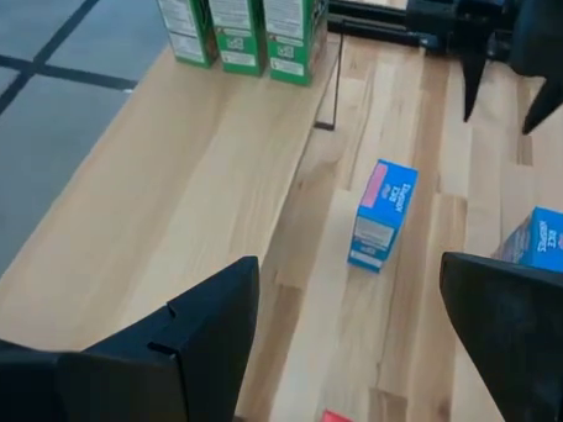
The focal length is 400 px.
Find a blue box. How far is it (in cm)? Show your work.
Location: (383, 207)
Edge pixels: (358, 207), (402, 223)
Apparent size = √((402 − 358)² + (223 − 207)²) = 47 px
True size ≈ 4.4 cm
Distance from the camera = focal length × true size ÷ apparent size = 400 × 4.4 ÷ 47 = 37.4 cm
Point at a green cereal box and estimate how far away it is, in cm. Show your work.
Location: (248, 40)
Edge pixels: (215, 27), (262, 24)
Apparent size = √((262 − 215)² + (27 − 24)²) = 47 px
True size ≈ 4.7 cm
Distance from the camera = focal length × true size ÷ apparent size = 400 × 4.7 ÷ 47 = 40.0 cm
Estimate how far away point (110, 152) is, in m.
0.377
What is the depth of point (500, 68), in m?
0.675
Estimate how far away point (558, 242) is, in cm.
36.5
